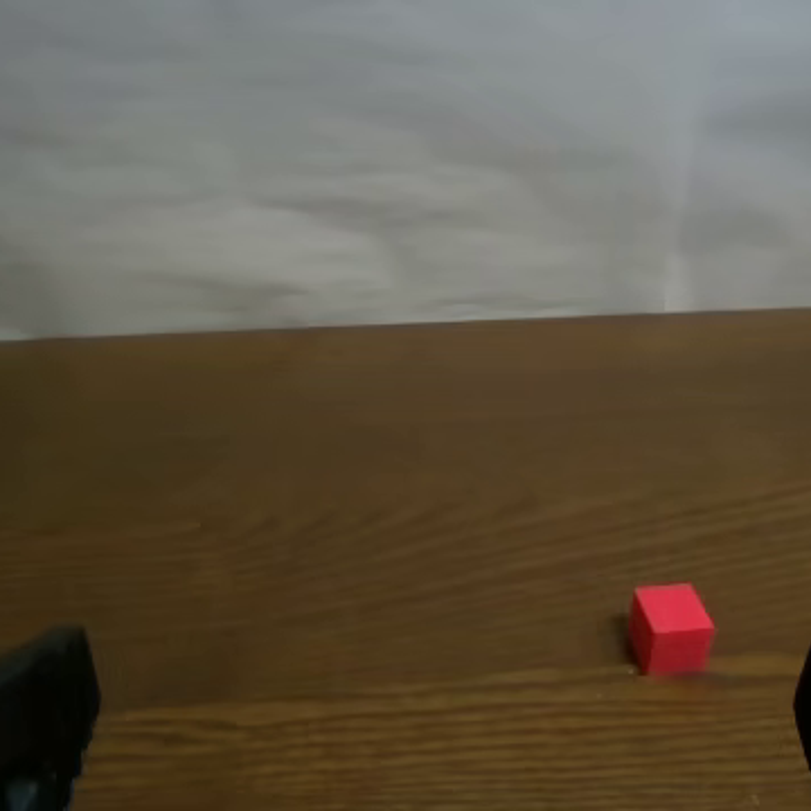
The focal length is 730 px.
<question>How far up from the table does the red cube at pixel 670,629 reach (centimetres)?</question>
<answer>2.5 centimeters</answer>
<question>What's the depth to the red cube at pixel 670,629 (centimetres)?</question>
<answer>29.8 centimeters</answer>
